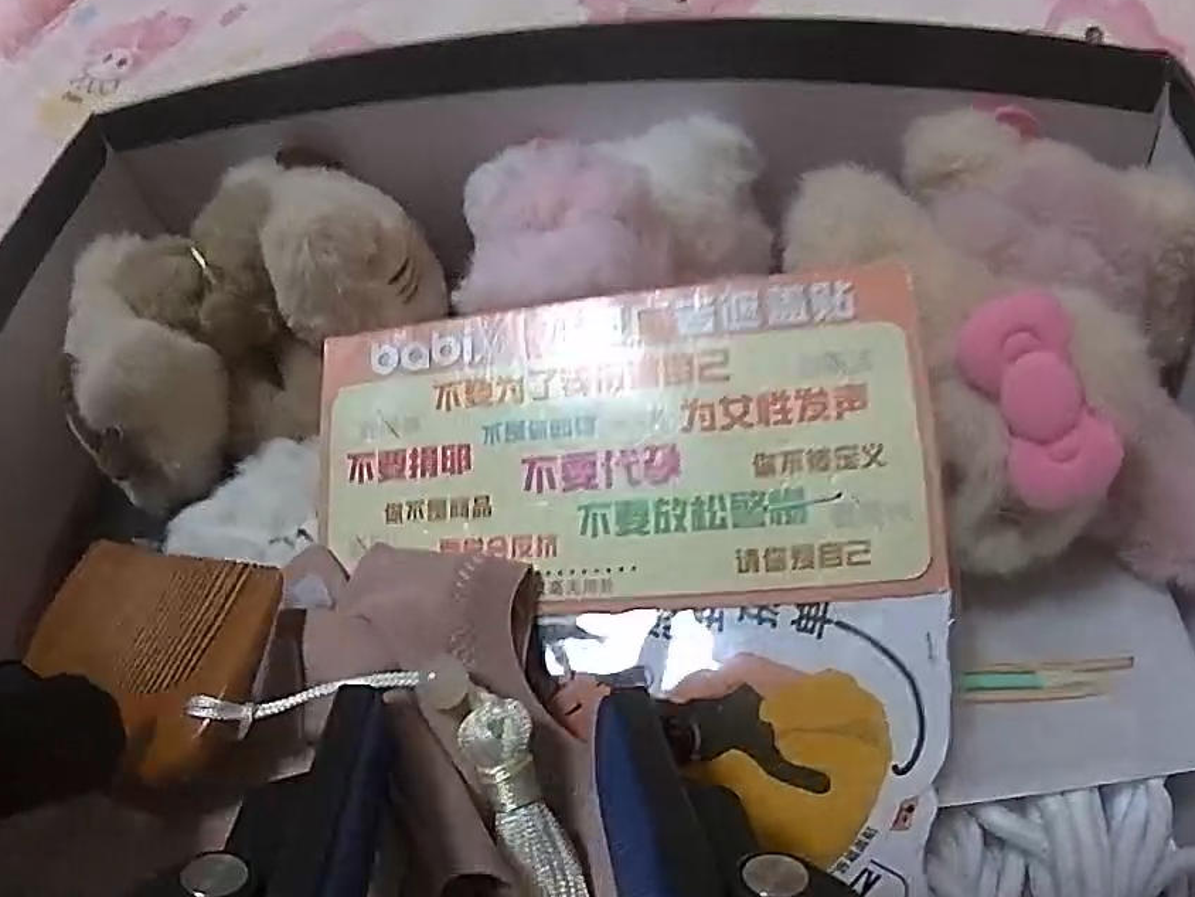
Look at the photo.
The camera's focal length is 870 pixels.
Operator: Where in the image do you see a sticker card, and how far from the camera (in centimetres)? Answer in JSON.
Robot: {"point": [626, 437], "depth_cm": 14}
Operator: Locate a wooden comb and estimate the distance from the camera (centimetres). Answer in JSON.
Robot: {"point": [159, 649], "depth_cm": 15}
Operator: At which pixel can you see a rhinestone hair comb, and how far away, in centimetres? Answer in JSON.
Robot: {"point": null, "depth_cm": null}
